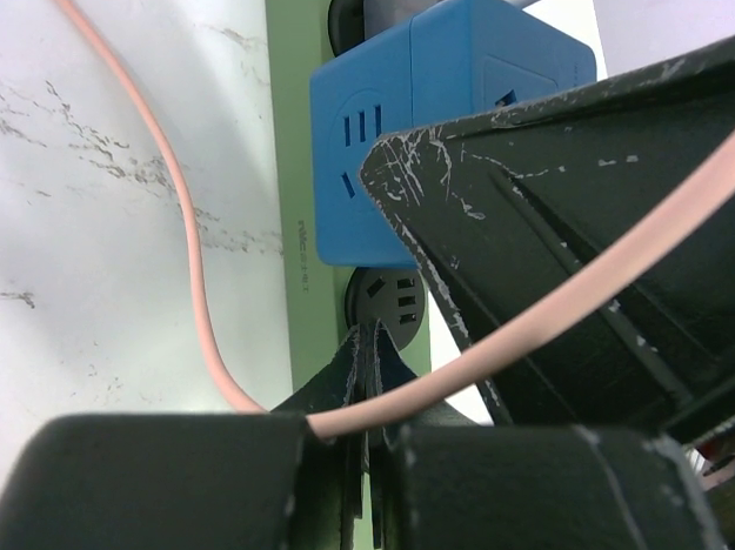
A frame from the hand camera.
How far does the camera sit from the surface at x=326, y=94?
A. 19 centimetres
B. 6 centimetres
C. 13 centimetres
D. 9 centimetres
Answer:
C
How distant is the surface at x=326, y=94 from the surface at x=299, y=329?
A. 8 centimetres
B. 5 centimetres
C. 12 centimetres
Answer:
A
Judge whether the surface at x=480, y=329 lies more than 20 centimetres away from the camera.
A. No
B. Yes
Answer:
A
Do you think the surface at x=299, y=329 or the surface at x=95, y=376 is closer to the camera?
A. the surface at x=299, y=329
B. the surface at x=95, y=376
Answer:
B
